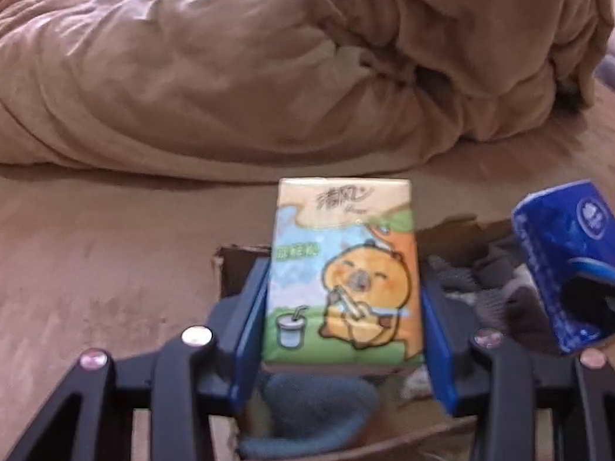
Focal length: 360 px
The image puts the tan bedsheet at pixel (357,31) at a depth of 14.8 inches.
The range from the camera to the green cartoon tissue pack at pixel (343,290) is 3.8 inches.
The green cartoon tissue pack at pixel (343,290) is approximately 1.7 inches in width.
